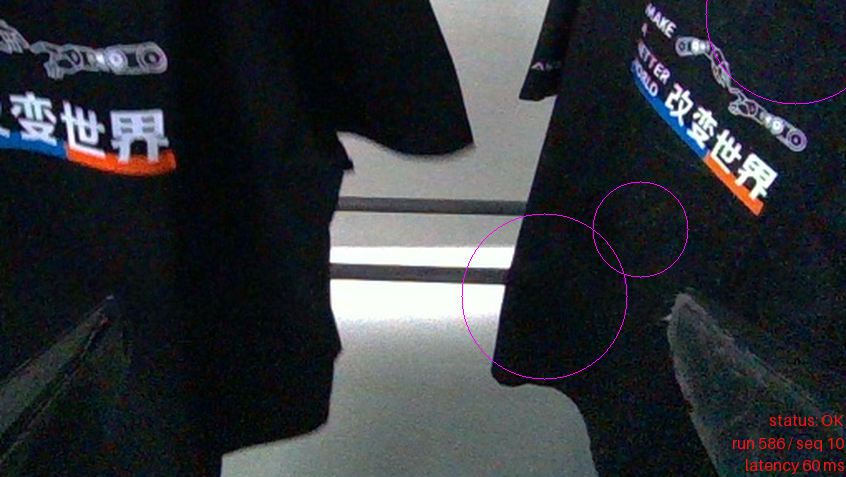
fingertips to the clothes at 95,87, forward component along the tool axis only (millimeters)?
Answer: around 230 mm
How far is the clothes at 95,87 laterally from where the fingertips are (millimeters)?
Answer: left: 125 mm
